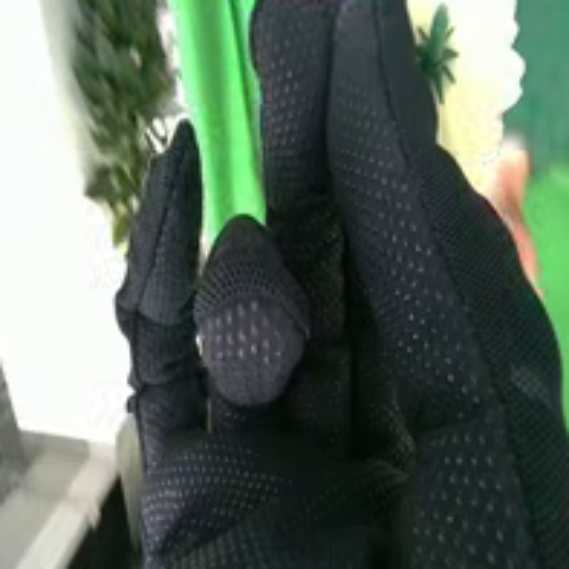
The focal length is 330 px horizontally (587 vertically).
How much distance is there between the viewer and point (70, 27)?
175.1cm

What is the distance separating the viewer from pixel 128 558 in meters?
2.102

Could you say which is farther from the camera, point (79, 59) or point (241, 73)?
point (79, 59)

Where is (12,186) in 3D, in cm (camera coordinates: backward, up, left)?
(-176.4, 31.0, 152.1)

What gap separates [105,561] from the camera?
1964mm

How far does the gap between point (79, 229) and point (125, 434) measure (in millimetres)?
788

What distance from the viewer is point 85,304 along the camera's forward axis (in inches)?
77.51

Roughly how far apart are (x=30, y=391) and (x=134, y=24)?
1.471m

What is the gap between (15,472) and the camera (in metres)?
2.010

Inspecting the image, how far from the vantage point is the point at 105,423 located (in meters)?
2.092

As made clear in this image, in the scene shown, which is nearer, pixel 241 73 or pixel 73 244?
pixel 241 73

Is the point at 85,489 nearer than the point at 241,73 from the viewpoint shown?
No

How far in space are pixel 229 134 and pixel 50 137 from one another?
123.2cm

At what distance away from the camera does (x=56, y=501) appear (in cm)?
192.3

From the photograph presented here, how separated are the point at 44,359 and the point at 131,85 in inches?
43.92

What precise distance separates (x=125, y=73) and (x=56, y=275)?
31.46 inches

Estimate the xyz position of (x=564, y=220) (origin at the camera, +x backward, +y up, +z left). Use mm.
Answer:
(-1015, 109, -855)

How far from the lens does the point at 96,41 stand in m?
1.855

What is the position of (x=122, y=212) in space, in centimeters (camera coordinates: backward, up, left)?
(-200.2, 25.4, 101.2)

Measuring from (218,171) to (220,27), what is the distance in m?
0.274

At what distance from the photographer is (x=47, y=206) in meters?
1.804
